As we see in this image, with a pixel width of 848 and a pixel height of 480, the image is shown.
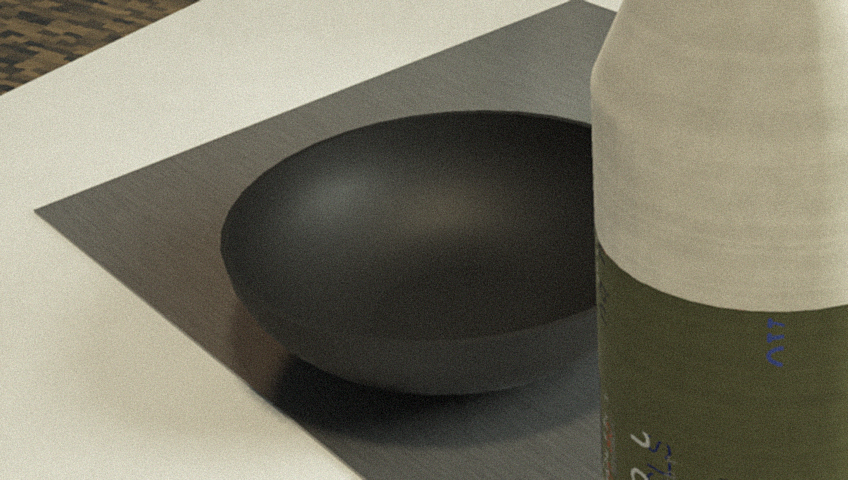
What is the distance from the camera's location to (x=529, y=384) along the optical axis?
538mm

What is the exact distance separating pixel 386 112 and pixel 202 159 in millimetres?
97

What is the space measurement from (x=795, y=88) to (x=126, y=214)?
0.448 m

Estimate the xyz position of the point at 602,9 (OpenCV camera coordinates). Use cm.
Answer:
(10.2, -13.2, 84.1)

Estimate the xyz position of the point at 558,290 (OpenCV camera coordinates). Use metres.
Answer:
(0.053, 0.020, 0.583)

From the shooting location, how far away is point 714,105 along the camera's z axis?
286 millimetres

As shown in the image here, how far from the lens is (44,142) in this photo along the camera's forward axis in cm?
75.6

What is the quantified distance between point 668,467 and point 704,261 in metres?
0.058

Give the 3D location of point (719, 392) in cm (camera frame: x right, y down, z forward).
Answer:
(6.3, 3.3, 31.5)

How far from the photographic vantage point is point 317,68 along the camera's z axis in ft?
2.650

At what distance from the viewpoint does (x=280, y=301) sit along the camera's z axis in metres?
0.566

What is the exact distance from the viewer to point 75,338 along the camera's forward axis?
0.594 metres

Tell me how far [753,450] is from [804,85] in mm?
85

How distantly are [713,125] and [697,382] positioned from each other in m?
0.061

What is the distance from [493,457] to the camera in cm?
50.4

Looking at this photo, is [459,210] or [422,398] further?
[459,210]

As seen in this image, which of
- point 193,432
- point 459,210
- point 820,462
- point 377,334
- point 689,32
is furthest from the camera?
point 459,210

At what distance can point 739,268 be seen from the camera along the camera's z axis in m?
0.298

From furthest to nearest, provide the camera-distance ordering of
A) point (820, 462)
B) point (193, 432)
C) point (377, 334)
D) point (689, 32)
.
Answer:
point (377, 334), point (193, 432), point (820, 462), point (689, 32)

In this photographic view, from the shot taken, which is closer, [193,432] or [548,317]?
[193,432]

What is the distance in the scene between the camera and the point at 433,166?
629mm

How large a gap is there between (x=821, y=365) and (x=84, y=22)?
2472 millimetres

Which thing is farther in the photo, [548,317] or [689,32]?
[548,317]
